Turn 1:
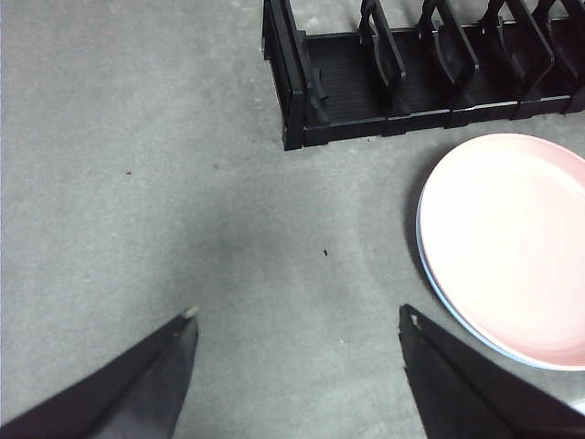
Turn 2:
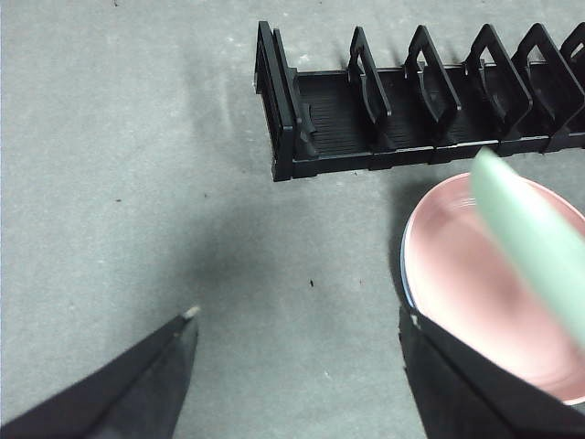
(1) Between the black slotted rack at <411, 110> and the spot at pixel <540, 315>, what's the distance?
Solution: About 0.224 meters apart.
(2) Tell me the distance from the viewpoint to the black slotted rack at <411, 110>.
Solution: Estimated at 0.421 meters.
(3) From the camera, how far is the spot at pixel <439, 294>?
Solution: Its depth is about 0.356 meters.
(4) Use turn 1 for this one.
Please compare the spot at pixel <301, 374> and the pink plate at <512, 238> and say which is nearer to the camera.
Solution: The spot at pixel <301, 374>, it seems.
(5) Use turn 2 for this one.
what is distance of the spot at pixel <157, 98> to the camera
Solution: It's 0.409 meters away.
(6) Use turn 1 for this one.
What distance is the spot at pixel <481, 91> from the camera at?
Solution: That's 0.419 meters.
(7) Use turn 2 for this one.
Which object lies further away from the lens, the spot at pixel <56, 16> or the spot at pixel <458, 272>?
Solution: I think the spot at pixel <56, 16>.
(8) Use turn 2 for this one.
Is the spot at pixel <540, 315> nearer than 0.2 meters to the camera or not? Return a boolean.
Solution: False
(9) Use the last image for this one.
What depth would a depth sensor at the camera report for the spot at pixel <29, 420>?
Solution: Roughly 0.071 meters.
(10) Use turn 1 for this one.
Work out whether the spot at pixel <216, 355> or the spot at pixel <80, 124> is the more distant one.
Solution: I think the spot at pixel <80, 124>.
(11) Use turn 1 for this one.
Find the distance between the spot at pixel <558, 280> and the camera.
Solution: 0.349 meters, roughly.
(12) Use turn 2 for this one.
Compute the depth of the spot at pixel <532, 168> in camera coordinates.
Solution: It's roughly 0.437 meters from the lens.
